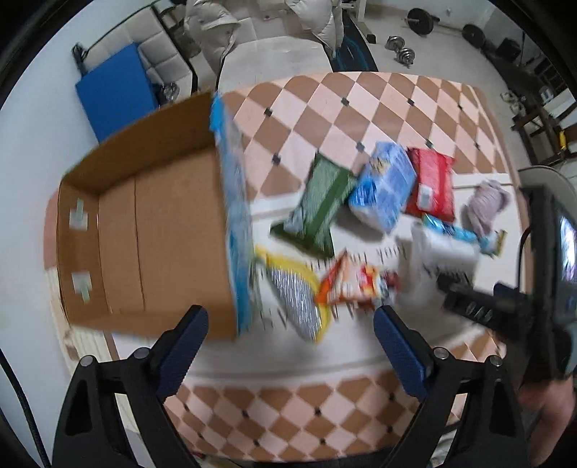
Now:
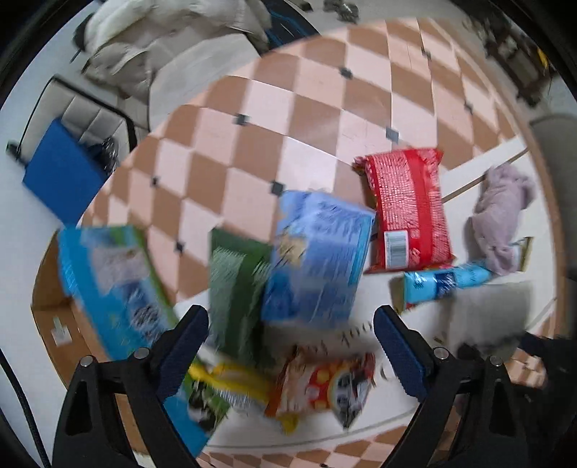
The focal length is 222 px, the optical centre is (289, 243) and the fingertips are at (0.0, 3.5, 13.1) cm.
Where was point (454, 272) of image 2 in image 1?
[454, 227]
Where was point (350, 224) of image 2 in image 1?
[408, 169]
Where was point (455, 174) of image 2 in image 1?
[460, 177]
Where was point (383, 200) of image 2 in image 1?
[422, 169]
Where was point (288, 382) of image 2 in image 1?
[344, 267]
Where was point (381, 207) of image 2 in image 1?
[420, 173]
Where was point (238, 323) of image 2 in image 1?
[330, 204]
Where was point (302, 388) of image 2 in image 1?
[355, 273]
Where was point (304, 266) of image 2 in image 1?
[386, 175]
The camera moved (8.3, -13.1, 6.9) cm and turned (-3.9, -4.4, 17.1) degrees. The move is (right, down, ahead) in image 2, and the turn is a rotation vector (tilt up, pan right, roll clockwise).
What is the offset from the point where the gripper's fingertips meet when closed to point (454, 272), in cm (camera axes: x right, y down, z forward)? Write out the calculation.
Same point in image 1: (454, 227)
Lens distortion: too large to triangulate
Estimated depth ≈ 15.0 cm
Right of the camera ≈ 14.1 cm
Down from the camera ≈ 2.5 cm
Offset = (right, down, depth) - fingertips = (14.1, 2.5, 15.0) - (0.0, 3.5, 13.1) = (14.1, -1.0, 1.9) cm
Between the fingers? no
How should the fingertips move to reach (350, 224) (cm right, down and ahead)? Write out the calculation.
Same point in image 1: (408, 169)
Lens distortion: too large to triangulate
Estimated depth ≈ 14.3 cm
Right of the camera = (x - centre x) · depth / focal length = (350 - 289) · 14.3 / 222 = 3.9 cm
Down from the camera = (y - centre y) · depth / focal length = (224 - 243) · 14.3 / 222 = -1.2 cm
Offset = (right, down, depth) - fingertips = (3.9, -1.2, 14.3) - (0.0, 3.5, 13.1) = (3.9, -4.7, 1.2) cm
Between the fingers? no
